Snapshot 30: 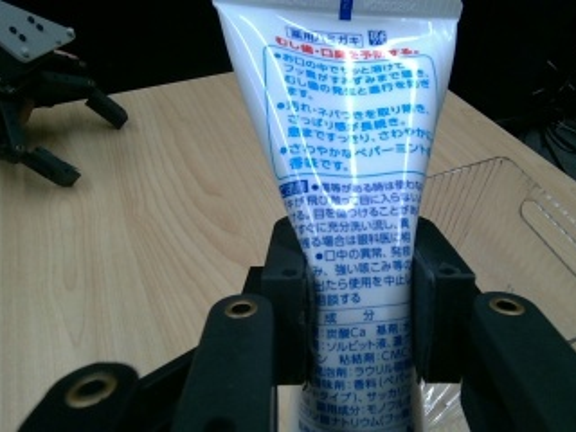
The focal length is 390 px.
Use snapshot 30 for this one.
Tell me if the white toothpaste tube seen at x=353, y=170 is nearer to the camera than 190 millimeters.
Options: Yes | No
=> Yes
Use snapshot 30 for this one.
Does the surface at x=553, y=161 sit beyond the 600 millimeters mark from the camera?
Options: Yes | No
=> Yes
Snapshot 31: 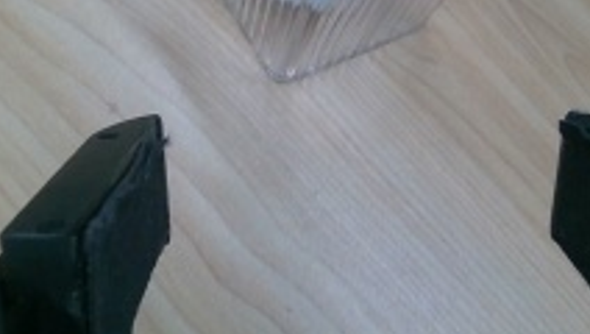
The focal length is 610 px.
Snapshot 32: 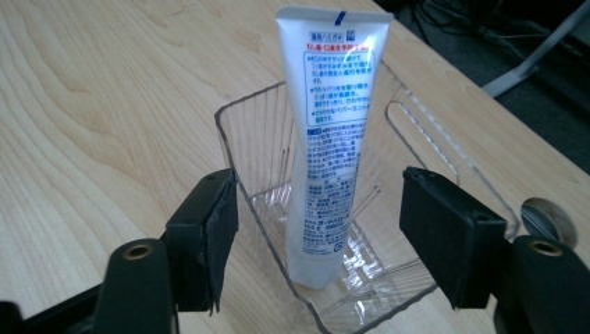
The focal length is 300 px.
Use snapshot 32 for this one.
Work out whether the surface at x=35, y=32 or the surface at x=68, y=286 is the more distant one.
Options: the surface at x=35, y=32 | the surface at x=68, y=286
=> the surface at x=35, y=32
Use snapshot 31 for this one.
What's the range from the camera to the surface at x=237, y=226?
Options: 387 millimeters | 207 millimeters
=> 207 millimeters
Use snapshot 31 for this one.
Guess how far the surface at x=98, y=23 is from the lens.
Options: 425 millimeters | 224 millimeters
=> 224 millimeters
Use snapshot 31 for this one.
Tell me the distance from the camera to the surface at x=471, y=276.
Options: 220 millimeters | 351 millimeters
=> 220 millimeters
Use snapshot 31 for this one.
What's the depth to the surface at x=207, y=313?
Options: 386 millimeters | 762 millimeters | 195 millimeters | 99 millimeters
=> 195 millimeters
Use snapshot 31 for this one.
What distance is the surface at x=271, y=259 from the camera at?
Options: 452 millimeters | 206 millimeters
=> 206 millimeters
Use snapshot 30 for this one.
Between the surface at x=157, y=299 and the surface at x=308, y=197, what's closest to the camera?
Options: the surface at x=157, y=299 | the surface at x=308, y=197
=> the surface at x=308, y=197
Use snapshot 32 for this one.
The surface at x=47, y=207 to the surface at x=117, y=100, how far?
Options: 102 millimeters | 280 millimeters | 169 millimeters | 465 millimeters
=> 102 millimeters
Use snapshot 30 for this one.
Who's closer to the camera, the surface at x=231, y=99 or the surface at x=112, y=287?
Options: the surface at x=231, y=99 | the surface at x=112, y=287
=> the surface at x=112, y=287
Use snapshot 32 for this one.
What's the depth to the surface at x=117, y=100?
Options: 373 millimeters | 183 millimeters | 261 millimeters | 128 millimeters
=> 261 millimeters
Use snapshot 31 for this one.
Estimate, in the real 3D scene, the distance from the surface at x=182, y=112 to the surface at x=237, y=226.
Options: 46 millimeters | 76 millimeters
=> 46 millimeters
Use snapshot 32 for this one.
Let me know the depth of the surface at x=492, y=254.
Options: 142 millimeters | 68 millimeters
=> 68 millimeters
